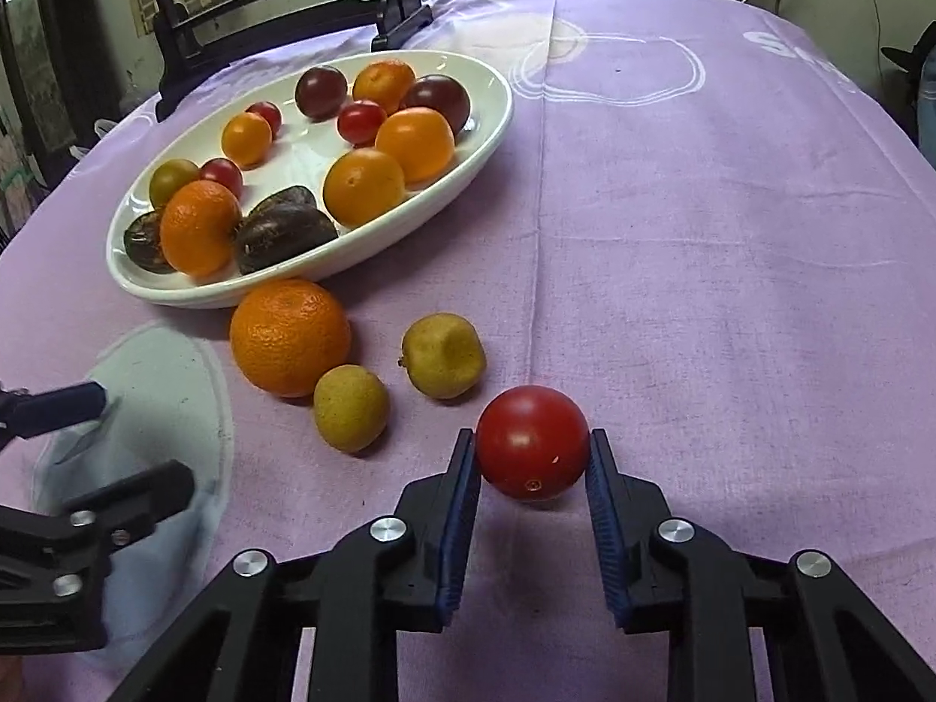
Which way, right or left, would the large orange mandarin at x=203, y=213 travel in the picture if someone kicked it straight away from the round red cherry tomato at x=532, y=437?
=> left
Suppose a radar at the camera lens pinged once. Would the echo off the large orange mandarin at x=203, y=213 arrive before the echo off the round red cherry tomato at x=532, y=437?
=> no
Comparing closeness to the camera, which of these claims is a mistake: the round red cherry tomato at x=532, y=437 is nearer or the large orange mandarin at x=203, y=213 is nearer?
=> the large orange mandarin is nearer
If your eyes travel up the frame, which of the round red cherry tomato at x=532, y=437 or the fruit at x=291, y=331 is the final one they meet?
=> the fruit
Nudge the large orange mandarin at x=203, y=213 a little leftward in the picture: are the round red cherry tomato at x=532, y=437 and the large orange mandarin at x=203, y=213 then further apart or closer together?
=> further apart
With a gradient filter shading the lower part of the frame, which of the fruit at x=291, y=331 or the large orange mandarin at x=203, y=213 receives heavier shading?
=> the fruit
